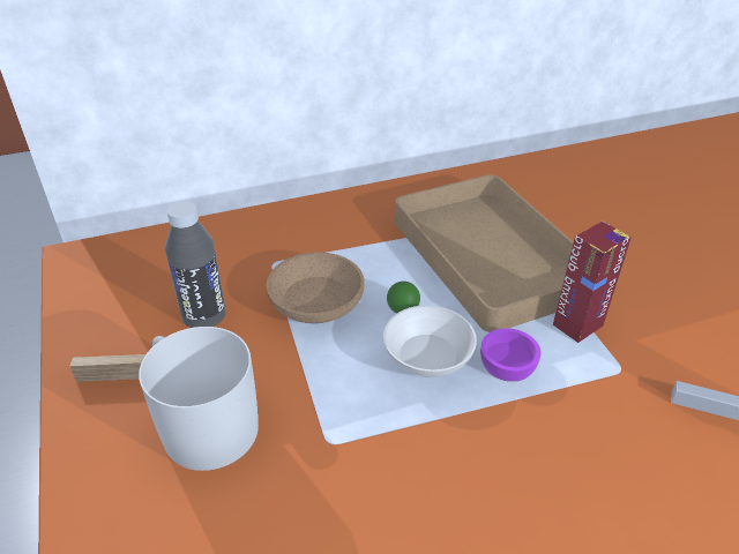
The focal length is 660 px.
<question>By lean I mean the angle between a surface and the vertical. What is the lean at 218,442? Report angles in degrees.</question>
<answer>2 degrees</answer>
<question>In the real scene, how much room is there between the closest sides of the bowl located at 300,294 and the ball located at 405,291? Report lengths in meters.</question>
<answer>0.03 metres</answer>
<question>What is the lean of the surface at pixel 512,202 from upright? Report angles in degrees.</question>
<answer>1 degree</answer>
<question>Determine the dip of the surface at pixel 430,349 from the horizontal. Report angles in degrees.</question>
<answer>0 degrees</answer>
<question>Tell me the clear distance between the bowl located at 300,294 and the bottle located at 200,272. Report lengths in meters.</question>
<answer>0.05 metres</answer>
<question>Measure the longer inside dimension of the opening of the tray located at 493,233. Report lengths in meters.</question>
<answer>0.25 metres</answer>
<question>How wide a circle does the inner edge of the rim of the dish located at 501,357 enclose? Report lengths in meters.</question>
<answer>0.05 metres</answer>
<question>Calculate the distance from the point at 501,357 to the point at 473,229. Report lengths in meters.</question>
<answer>0.24 metres</answer>
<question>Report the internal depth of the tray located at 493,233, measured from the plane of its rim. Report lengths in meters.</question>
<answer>0.03 metres</answer>
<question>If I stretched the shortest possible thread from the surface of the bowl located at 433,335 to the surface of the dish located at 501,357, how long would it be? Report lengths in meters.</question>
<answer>0.01 metres</answer>
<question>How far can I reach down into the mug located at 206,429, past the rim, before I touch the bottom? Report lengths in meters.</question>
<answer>0.09 metres</answer>
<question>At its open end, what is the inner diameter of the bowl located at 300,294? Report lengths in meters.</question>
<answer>0.11 metres</answer>
